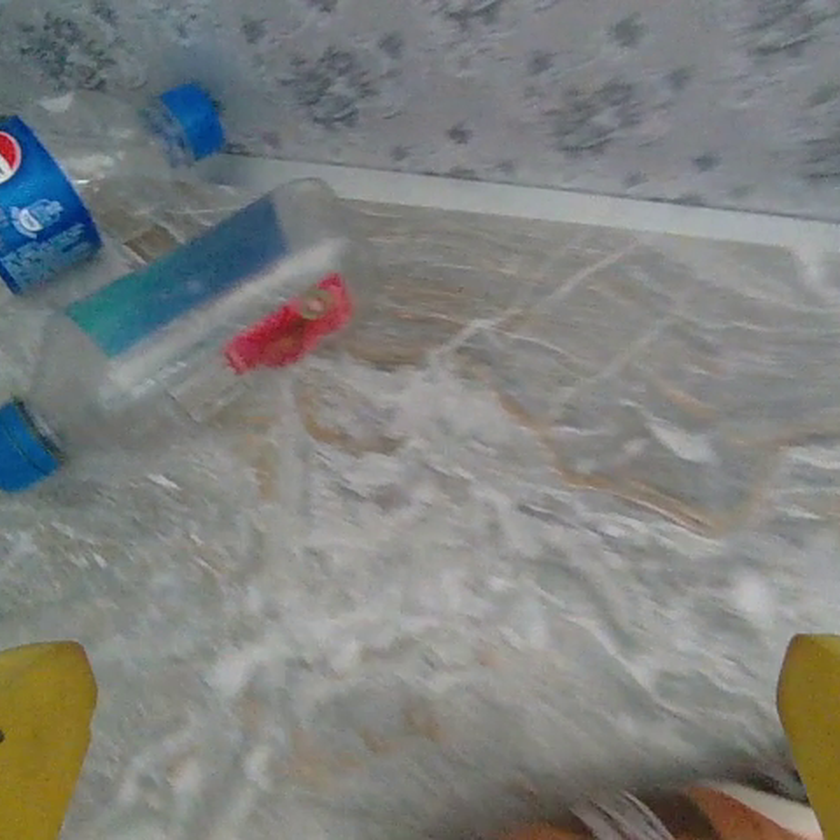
Reading across the image the way English is read, which one comes earlier, the teal-labelled bottle at (172,322) or the Pepsi-labelled bottle at (14,200)?
the Pepsi-labelled bottle
Looking from the camera, where would a wedge on the Pepsi-labelled bottle at (14,200) stop it from drifting sideways into the teal-labelled bottle at (172,322), left or right?
right
